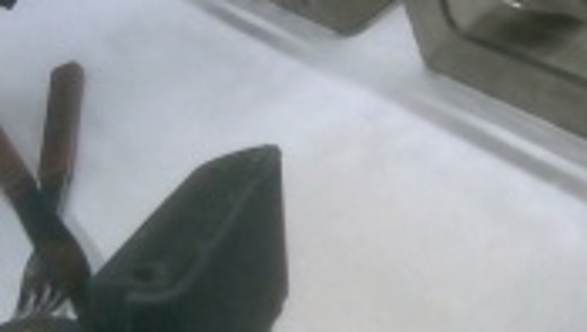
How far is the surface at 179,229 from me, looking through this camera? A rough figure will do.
It's 0.08 m away.
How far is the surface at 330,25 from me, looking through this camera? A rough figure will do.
It's 0.38 m away.
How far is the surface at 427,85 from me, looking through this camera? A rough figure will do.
It's 0.32 m away.
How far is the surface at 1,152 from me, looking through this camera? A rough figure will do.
It's 0.40 m away.
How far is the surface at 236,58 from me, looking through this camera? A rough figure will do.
It's 0.40 m away.
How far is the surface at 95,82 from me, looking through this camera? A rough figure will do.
It's 0.43 m away.
